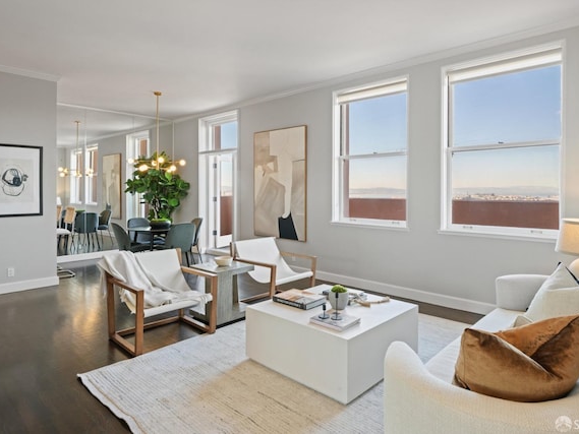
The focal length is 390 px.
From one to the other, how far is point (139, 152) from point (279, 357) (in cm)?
619

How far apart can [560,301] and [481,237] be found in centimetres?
197

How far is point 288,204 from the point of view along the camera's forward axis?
19.8 ft

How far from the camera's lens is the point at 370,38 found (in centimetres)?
393

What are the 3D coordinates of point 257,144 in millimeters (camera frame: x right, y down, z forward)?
(-517, -1191, 6451)

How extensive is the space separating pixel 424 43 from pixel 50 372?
14.5 feet

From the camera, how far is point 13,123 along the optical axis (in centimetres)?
498

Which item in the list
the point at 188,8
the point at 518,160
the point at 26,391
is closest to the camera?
the point at 26,391

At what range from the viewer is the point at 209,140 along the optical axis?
25.2 feet

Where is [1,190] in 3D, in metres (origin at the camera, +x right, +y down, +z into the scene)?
(-3.57, -0.33, 4.93)

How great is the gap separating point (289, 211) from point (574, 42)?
3924 mm

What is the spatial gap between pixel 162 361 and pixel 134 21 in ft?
9.75

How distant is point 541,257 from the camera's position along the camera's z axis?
3.73m

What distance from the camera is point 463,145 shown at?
4.27 m

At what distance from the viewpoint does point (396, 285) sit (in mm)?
4811

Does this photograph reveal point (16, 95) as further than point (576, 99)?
Yes

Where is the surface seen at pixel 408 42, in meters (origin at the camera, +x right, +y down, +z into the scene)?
(1.23, -1.81, 4.02)

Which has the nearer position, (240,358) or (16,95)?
(240,358)

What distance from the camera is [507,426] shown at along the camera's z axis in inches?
44.3

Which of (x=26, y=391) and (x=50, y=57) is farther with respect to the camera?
(x=50, y=57)

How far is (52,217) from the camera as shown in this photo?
213 inches

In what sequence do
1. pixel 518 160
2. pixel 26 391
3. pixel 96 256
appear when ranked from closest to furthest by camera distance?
pixel 26 391
pixel 518 160
pixel 96 256

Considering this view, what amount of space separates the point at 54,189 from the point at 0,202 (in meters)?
0.63
